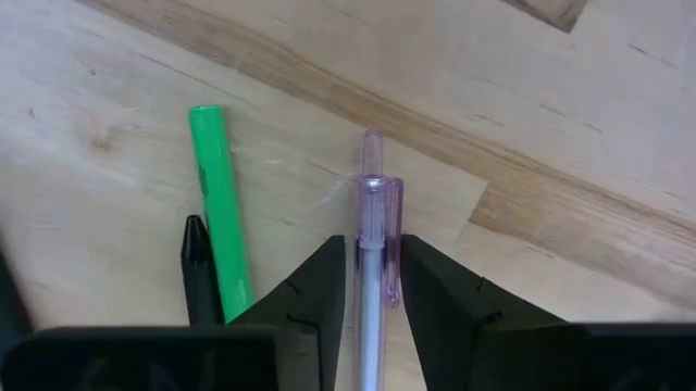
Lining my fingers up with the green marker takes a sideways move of 4.5 centimetres left.
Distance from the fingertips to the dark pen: 5.5 centimetres.
